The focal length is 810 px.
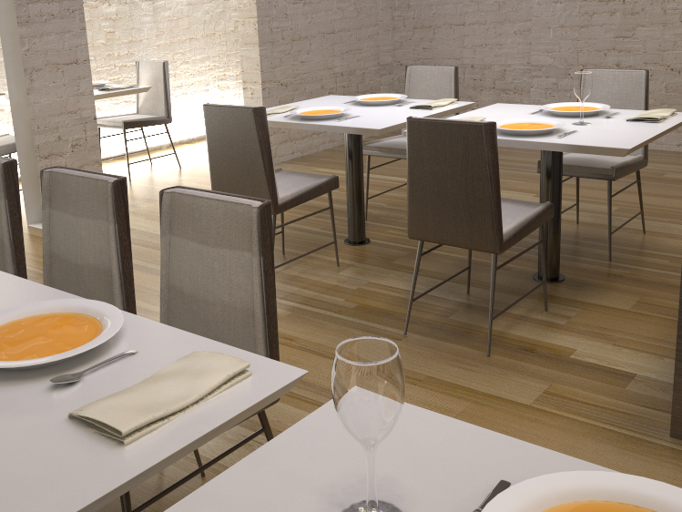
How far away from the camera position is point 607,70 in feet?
14.3

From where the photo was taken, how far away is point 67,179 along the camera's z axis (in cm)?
238

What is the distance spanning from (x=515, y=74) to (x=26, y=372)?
643cm

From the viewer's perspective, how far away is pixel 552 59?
6.98 m

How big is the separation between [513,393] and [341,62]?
4.98 meters

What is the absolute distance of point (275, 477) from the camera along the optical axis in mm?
1109

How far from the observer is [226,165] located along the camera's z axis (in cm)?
380

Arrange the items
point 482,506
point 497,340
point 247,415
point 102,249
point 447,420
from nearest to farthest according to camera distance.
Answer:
1. point 482,506
2. point 447,420
3. point 247,415
4. point 102,249
5. point 497,340

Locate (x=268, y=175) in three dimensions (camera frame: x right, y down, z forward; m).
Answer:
(-0.33, -0.37, 3.67)

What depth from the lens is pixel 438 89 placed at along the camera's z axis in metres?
5.00

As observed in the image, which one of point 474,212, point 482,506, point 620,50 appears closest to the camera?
point 482,506

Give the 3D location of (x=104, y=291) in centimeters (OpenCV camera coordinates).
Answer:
(-70, 11, 236)

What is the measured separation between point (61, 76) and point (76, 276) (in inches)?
119

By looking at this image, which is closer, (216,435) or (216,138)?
(216,435)

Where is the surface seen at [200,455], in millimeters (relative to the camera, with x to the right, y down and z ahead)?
(-443, 625, 2572)

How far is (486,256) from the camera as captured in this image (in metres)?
4.29

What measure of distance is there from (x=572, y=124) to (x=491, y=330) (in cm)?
109

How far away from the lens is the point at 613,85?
14.3 ft

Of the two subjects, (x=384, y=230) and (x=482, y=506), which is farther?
(x=384, y=230)

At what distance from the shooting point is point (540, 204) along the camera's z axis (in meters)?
3.43

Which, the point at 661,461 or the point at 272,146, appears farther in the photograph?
the point at 272,146

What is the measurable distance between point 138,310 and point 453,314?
1444mm

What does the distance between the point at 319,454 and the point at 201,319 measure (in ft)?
3.30
